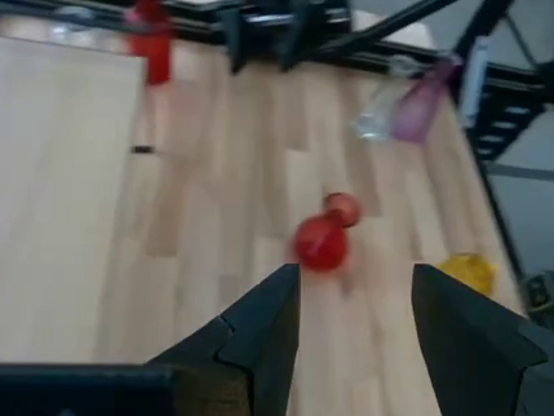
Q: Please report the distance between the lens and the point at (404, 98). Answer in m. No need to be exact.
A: Approx. 0.62 metres
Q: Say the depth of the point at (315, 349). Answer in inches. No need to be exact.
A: Approx. 18 inches
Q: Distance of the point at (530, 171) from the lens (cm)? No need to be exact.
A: Approx. 200 centimetres
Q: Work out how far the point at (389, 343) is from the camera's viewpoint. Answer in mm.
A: Approx. 474 millimetres
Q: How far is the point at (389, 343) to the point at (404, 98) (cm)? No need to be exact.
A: Approx. 36 centimetres
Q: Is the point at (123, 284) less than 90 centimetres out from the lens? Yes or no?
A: Yes
